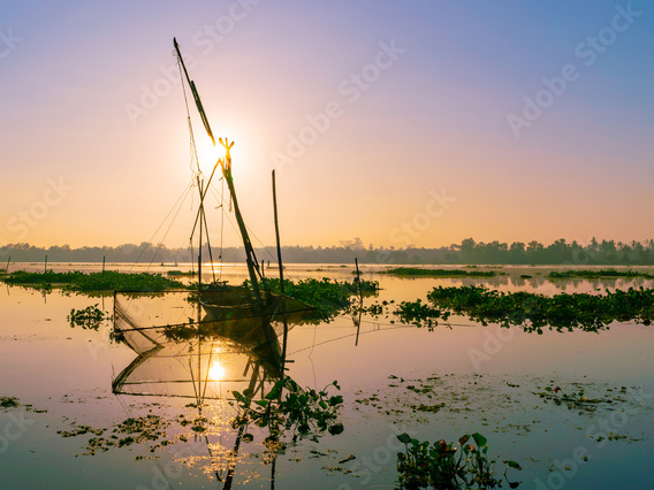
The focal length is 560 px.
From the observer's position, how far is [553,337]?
22.2 m

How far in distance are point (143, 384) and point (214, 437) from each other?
12.1 feet

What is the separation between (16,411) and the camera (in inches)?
413

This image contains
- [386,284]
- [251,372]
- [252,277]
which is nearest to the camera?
[251,372]

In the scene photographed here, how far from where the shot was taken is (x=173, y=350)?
1379 centimetres

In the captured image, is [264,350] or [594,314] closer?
[264,350]

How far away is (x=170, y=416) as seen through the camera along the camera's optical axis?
1051cm

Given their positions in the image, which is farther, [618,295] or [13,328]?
[618,295]

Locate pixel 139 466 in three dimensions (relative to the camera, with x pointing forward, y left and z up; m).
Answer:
(7.99, 2.75, -3.25)

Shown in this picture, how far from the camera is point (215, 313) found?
1953 cm

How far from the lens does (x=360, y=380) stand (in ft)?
47.1

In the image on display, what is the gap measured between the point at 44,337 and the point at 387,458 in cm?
1570

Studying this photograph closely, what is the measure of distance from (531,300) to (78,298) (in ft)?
91.5

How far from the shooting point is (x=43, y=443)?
8771mm

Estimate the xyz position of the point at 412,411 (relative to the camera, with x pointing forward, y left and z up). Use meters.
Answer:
(11.55, -1.65, -3.32)

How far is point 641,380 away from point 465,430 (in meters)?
7.05

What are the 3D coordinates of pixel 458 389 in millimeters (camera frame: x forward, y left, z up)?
(13593, -2987, -3363)

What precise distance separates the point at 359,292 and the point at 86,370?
2750 centimetres

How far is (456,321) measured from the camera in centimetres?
2705

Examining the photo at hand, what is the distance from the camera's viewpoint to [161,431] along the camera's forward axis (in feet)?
31.5

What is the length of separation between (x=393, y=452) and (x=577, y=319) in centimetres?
2125

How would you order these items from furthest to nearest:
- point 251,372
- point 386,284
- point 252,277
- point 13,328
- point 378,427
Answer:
1. point 386,284
2. point 13,328
3. point 252,277
4. point 251,372
5. point 378,427

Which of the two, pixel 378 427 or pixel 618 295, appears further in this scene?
pixel 618 295
